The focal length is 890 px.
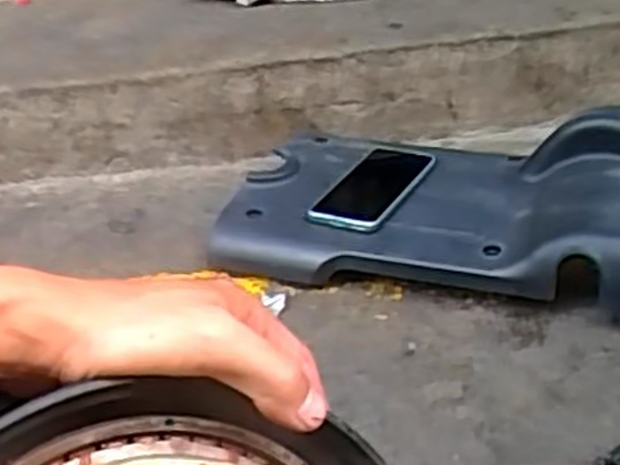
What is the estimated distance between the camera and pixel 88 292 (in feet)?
1.208

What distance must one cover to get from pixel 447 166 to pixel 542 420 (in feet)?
1.085

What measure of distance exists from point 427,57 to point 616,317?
0.414 metres

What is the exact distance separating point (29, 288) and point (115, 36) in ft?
2.728

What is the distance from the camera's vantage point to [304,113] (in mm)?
1071

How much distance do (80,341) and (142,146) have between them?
2.427 feet

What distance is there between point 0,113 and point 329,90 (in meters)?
0.378

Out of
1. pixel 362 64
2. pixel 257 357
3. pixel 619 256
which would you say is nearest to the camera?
pixel 257 357

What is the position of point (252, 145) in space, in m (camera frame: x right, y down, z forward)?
(-0.070, -0.106, 1.081)

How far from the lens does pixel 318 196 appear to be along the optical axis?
90.7cm

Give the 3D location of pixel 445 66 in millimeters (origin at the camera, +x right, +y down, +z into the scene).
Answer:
(159, -194, 1042)

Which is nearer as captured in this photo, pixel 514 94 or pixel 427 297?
pixel 427 297

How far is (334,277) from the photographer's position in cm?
84.9

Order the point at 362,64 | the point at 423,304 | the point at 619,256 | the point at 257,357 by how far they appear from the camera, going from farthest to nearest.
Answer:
1. the point at 362,64
2. the point at 423,304
3. the point at 619,256
4. the point at 257,357

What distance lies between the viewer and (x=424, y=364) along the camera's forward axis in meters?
0.749

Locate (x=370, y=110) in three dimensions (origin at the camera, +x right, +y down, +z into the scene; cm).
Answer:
(7.2, -14.6, 106.6)

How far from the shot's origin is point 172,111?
3.453ft

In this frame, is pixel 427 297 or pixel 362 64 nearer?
pixel 427 297

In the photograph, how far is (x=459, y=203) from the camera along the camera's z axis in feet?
2.829

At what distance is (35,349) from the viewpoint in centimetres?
35.0

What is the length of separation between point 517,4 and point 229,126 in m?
0.380

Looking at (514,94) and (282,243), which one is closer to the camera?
(282,243)

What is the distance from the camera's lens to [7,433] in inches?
13.57
